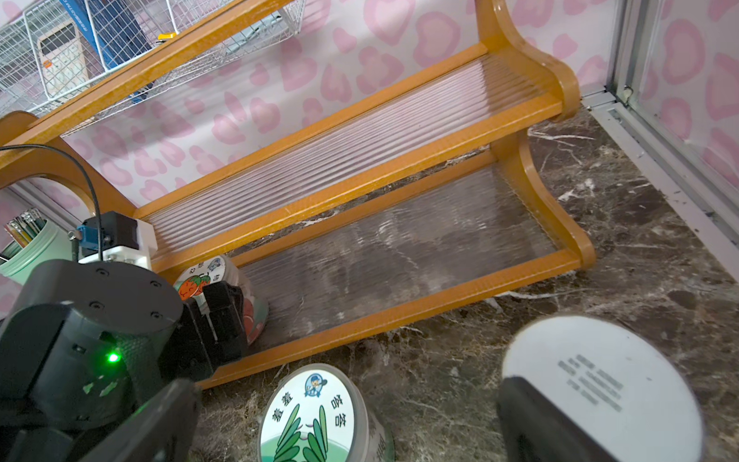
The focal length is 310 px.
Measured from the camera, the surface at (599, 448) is 0.07 meters away.
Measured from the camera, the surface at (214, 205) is 0.34 meters away.
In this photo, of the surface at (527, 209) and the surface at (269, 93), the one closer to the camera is the surface at (527, 209).
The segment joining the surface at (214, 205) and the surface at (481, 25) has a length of 0.34 meters.
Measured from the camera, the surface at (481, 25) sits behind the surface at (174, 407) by 0.24 meters.
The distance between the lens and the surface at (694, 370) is 0.26 meters.
